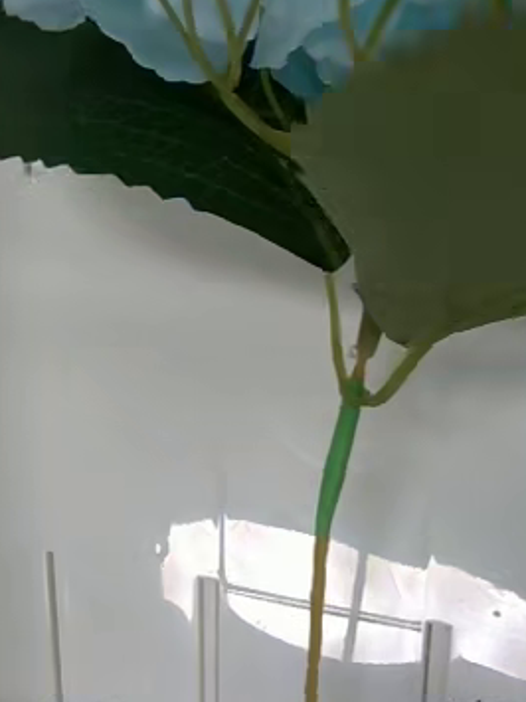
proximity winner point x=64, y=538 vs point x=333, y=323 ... Point x=333, y=323
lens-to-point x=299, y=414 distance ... 18.8 cm
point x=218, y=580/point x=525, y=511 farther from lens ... Point x=218, y=580
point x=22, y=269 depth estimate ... 20.6 cm
